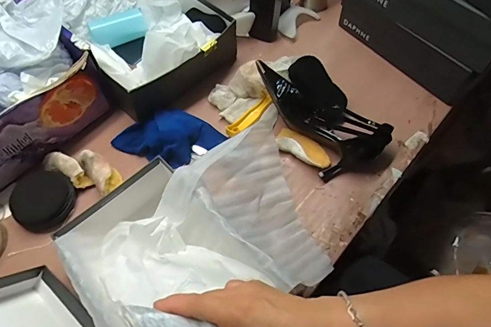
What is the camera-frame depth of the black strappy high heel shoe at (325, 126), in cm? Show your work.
Opposite edges: (257, 60), (334, 178)
Actual size across the line of sight ≈ 24.8 cm
Size in the image = √((334 − 257)² + (178 − 60)²) = 141 px
Focal length ≈ 370 px
Depth = focal length × actual size ÷ size in the image = 370 × 24.8 ÷ 141 = 65.1 cm
